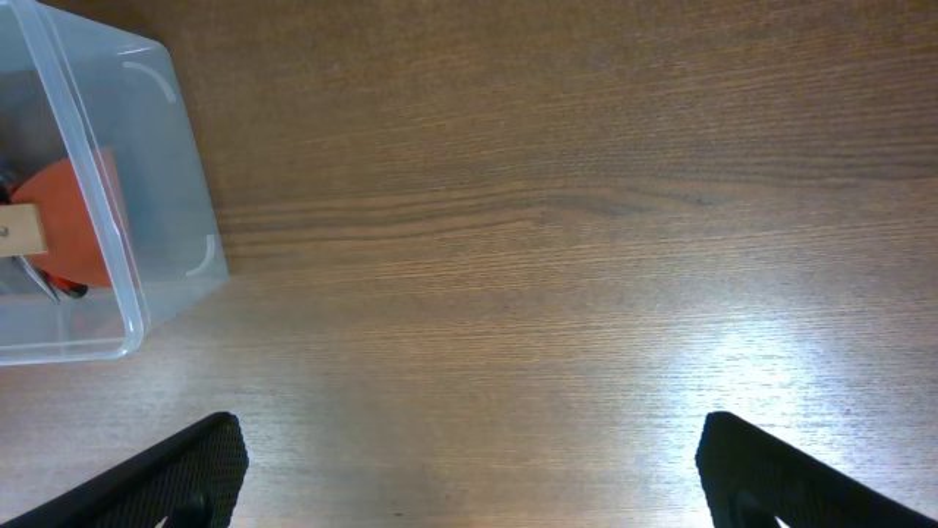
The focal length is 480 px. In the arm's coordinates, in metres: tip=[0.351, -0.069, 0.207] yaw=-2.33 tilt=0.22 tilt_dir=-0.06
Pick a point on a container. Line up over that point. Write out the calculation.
Container: pixel (93, 107)
Where the gripper would land: (516, 230)
Error right in the image ≈ -0.210 m
Error up in the image ≈ 0.072 m
Image right, in the arm's axes = (cos(yaw), sin(yaw)) = (cos(-2.33), sin(-2.33)) = (-0.688, -0.725)
Image up, in the arm's axes = (-sin(yaw), cos(yaw)) = (0.725, -0.688)
Move = error right · image right + error up · image up = -0.210 · (-0.688, -0.725) + 0.072 · (0.725, -0.688) = (0.197, 0.103) m
Target = tip + move = (0.351, -0.069) + (0.197, 0.103) = (0.548, 0.034) m
Distance to move = √(0.197² + 0.103²) = 0.222 m
Lined up already (within 0.02 m)? 0.222 ≥ 0.02, so no
